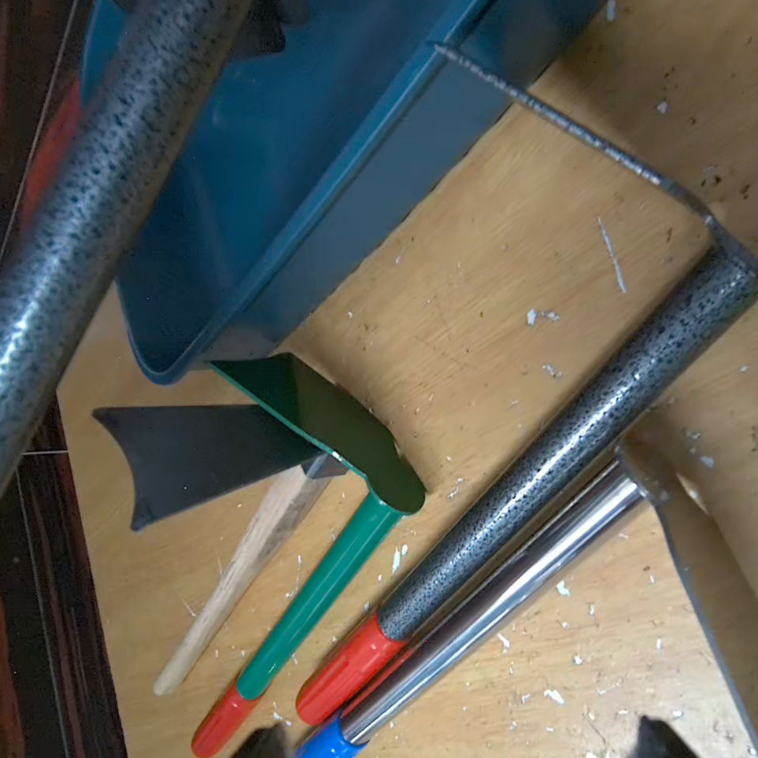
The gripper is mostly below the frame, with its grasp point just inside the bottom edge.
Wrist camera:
Q1. Is the green-shafted hoe @ (327, 590) on the gripper's right or left side?
A1. left

Q2. Looking at the gripper, is the chrome hoe @ (499, 604) off to its left or its right?
A2. right

Q3. How far is the chrome hoe @ (499, 604) from me, looking through this camera in centimetres? Digits only.
A3. 23.3

Q4. Depth to the green-shafted hoe @ (327, 590), please. [centimetres] Digits only.
A4. 32.5

